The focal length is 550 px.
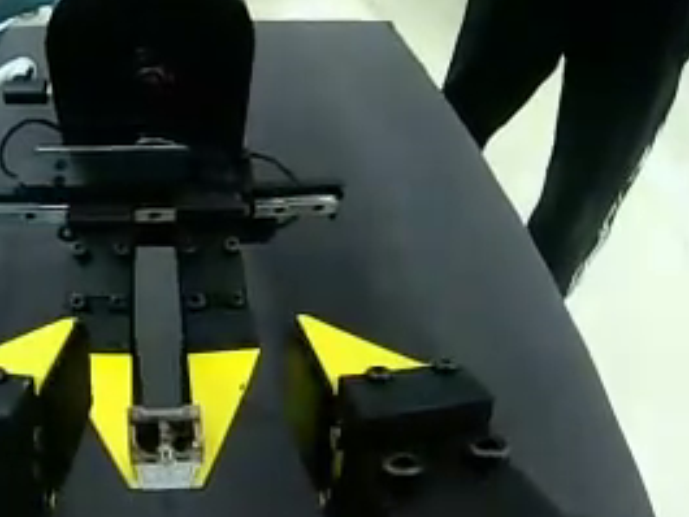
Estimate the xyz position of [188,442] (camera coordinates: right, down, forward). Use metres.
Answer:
(-0.037, 0.049, 0.133)

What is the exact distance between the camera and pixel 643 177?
1913 millimetres

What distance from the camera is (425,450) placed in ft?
0.273

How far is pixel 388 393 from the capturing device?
0.089 metres

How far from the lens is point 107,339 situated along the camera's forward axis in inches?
5.80

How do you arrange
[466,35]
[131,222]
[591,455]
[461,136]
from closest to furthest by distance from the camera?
[131,222], [591,455], [461,136], [466,35]

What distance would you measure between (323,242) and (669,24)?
669mm

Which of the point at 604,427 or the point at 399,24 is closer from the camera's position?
the point at 604,427

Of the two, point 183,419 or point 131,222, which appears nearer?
point 183,419

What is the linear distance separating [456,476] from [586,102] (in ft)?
3.056

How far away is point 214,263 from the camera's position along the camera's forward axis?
0.169 meters

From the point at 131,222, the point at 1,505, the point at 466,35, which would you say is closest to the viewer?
the point at 1,505

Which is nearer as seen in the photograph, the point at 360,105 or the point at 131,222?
the point at 131,222

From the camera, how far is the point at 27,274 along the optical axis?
37.3 cm

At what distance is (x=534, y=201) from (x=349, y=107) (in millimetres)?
1336

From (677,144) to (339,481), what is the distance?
2.600m

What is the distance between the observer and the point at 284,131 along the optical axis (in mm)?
531

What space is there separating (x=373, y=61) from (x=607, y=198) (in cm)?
59.2

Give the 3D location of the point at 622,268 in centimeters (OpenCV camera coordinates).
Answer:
(89.3, 8.2, 160.5)

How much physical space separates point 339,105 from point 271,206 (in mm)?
406

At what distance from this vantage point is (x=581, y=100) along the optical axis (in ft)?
2.872

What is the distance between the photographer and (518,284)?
46.9cm

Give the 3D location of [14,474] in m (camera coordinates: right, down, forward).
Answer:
(-0.046, 0.036, 0.069)
